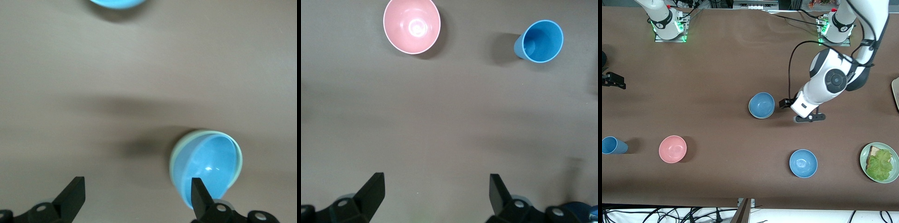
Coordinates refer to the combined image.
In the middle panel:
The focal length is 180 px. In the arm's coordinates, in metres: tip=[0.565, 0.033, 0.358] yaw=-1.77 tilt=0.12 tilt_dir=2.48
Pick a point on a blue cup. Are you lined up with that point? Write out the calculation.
Blue cup: pixel (539, 41)
Spot straight below the gripper: (452, 104)
Offset right in the picture ≈ 0.216 m
Offset up in the picture ≈ 0.162 m
Picture right, in the arm's axes = (cos(yaw), sin(yaw)) = (cos(-1.77), sin(-1.77)) = (-0.198, -0.980)
Picture up, in the arm's axes = (-sin(yaw), cos(yaw)) = (0.980, -0.198)
Move = offset right × picture right + offset up × picture up = 0.216 × (-0.198, -0.980) + 0.162 × (0.980, -0.198) = (0.116, -0.244) m
Target = tip + move = (0.565, 0.033) + (0.116, -0.244) = (0.681, -0.211) m
Length of the move = √(0.116² + (-0.244)²) = 0.270 m
Lined up (within 0.02 m)? 0.270 ≥ 0.02, so no
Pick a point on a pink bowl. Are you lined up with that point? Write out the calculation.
Pink bowl: pixel (411, 25)
Spot straight below the gripper: (452, 104)
Offset right in the picture ≈ -0.101 m
Offset up in the picture ≈ 0.209 m
Picture right, in the arm's axes = (cos(yaw), sin(yaw)) = (cos(-1.77), sin(-1.77)) = (-0.198, -0.980)
Picture up, in the arm's axes = (-sin(yaw), cos(yaw)) = (0.980, -0.198)
Move = offset right × picture right + offset up × picture up = -0.101 × (-0.198, -0.980) + 0.209 × (0.980, -0.198) = (0.225, 0.058) m
Target = tip + move = (0.565, 0.033) + (0.225, 0.058) = (0.790, 0.091) m
Length of the move = √(0.225² + 0.058²) = 0.232 m
Lined up (within 0.02 m)? 0.232 ≥ 0.02, so no
